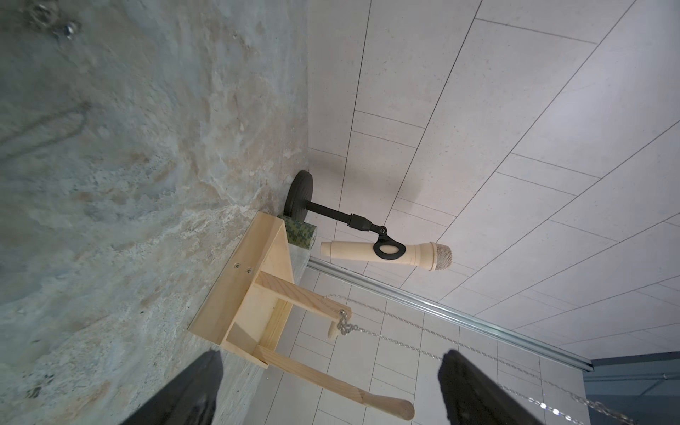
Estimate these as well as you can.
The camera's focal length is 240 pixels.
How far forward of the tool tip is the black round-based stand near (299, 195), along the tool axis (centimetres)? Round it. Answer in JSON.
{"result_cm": 32}

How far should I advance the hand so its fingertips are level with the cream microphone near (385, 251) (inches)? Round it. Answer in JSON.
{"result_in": 11}

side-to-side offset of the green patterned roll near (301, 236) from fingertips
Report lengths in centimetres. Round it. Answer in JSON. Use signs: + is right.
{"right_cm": -4}

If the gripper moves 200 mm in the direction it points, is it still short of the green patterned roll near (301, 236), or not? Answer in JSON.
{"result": true}

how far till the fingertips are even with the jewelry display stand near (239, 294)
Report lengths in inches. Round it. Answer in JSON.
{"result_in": 5}

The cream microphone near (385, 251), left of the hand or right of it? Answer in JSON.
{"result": "right"}

